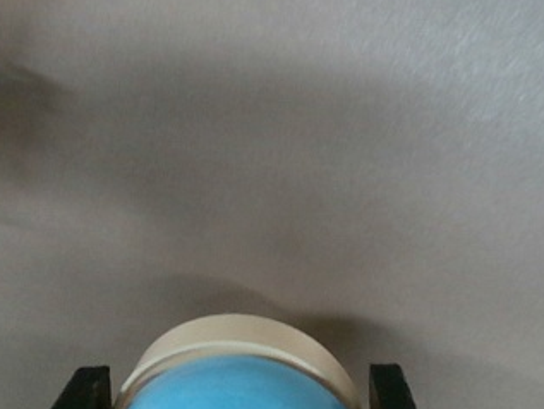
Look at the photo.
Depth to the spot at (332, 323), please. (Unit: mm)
roughly 183 millimetres
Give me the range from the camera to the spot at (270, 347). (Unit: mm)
roughly 146 millimetres
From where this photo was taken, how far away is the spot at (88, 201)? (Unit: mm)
roughly 184 millimetres
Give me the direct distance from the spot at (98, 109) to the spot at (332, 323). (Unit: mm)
roughly 86 millimetres
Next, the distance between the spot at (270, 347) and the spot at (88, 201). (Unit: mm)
roughly 70 millimetres
